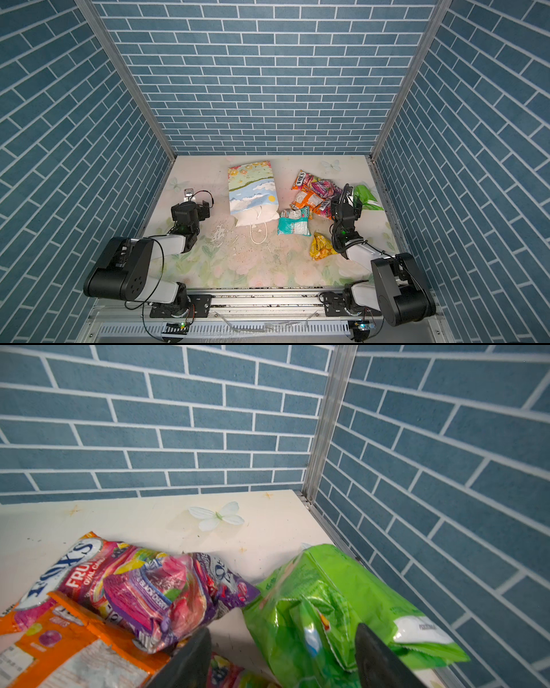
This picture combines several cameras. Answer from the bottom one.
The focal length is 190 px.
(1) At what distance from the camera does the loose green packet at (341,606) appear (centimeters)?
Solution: 14.9
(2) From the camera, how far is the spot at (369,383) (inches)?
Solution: 14.4
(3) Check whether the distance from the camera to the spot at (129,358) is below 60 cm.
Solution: yes
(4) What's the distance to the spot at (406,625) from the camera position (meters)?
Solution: 0.139
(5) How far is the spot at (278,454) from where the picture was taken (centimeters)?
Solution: 49.6
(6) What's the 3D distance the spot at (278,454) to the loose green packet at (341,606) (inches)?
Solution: 16.5
